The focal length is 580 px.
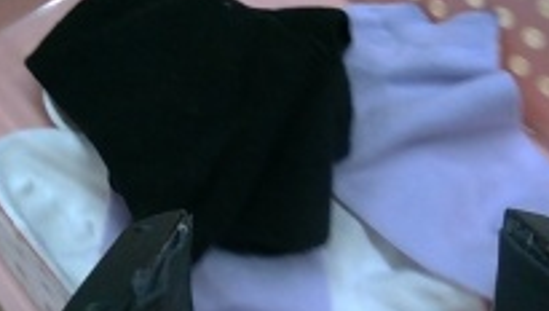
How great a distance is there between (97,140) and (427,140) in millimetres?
126

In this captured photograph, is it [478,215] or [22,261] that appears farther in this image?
[478,215]

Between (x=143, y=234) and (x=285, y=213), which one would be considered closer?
(x=143, y=234)

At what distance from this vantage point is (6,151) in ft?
0.739

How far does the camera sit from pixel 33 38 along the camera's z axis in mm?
294

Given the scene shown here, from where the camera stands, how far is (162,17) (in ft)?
0.821

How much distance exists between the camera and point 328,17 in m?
0.244

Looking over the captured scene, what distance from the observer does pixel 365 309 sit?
206 millimetres

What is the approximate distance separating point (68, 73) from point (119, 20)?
3.2 cm

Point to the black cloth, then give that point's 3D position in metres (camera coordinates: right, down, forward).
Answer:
(210, 100), at (-0.024, -0.020, 0.221)

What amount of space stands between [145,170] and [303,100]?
0.205ft

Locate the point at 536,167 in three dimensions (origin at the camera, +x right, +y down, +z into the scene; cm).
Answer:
(10.8, 0.5, 23.6)

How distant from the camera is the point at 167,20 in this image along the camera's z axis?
0.249 m

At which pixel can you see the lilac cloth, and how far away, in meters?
[451, 167], 0.228 meters

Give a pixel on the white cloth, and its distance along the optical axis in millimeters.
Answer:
[49,191], 231 millimeters

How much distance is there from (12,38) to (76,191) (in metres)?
0.104

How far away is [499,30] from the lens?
9.46 inches

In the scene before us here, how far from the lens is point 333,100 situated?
21.4 cm

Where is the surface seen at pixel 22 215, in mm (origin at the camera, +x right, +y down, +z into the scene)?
(-93, 23, 217)

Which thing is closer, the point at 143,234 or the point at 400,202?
the point at 143,234
